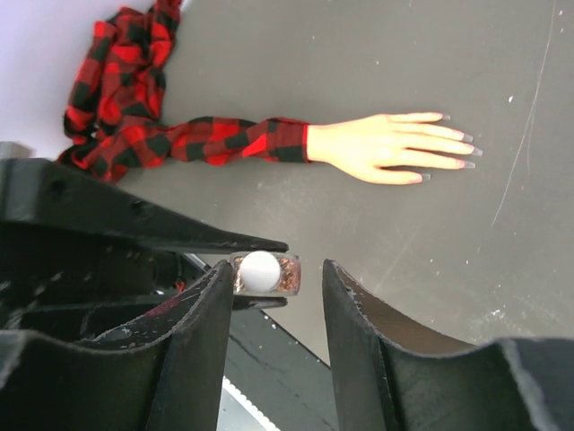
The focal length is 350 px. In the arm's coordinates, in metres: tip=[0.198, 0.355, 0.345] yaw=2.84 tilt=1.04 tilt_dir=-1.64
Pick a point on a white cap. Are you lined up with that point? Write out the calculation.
White cap: at (260, 268)
Where the gripper would land, going straight down: (375, 264)
Error right in the picture ≈ -0.012 m
Error up in the picture ≈ -0.001 m
Picture right, in the arm's axes = (cos(yaw), sin(yaw)) = (cos(2.84), sin(2.84)) = (-0.955, 0.297)
Picture up, in the arm's axes = (-sin(yaw), cos(yaw)) = (-0.297, -0.955)
Move = error right × picture right + error up × picture up = -0.012 × (-0.955, 0.297) + (-0.001) × (-0.297, -0.955) = (0.012, -0.003) m
New position = tip + move = (0.198, 0.355) + (0.012, -0.003) = (0.210, 0.352) m
Length of the move = √(0.012² + (-0.003)²) = 0.012 m
Lined up (within 0.02 m)? 0.012 < 0.02, so yes
